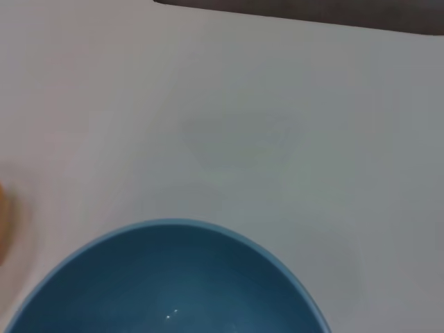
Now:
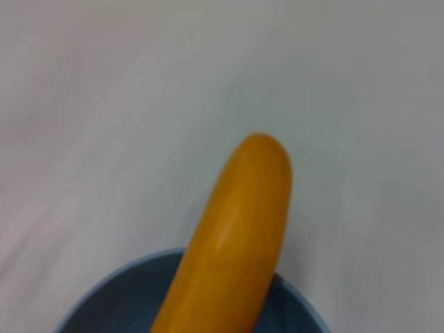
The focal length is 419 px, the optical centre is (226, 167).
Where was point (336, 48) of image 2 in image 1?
[244, 84]
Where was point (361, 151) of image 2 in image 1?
[261, 175]
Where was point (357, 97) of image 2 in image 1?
[260, 127]
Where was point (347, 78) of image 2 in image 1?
[252, 110]
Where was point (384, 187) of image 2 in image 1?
[279, 207]
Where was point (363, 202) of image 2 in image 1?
[261, 221]
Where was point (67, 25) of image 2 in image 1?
out of view
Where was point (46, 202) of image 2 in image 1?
out of view
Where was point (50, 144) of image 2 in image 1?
out of view
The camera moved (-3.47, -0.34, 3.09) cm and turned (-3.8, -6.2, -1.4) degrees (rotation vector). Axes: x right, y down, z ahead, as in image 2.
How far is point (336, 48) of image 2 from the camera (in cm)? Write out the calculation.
Same point in image 1: (244, 84)
Lens distortion: small
Corrected for the turn = (244, 84) rotated by (3.8, 6.2, 1.4) degrees = (293, 55)
Disparity in x = 293 - 336 = -43 px
Pixels from centre = 293 - 226 = 67 px
Depth = (focal length * move right - pixels from centre * move ahead) / disparity = (419 * (-3.47) - 67 * 3.09) / (-43) = (-1453.93 - 207.03) / (-43) = -1660.96 / (-43) = 38.6 cm
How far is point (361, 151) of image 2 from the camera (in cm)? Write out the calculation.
Same point in image 1: (261, 175)
Lens distortion: small
Corrected for the turn = (261, 175) rotated by (3.8, 6.2, 1.4) degrees = (307, 149)
Disparity in x = 307 - 361 = -54 px
Pixels from centre = 307 - 226 = 81 px
Depth = (focal length * move right - pixels from centre * move ahead) / disparity = (419 * (-3.47) - 81 * 3.09) / (-54) = (-1453.93 - 250.29) / (-54) = -1704.22 / (-54) = 31.6 cm
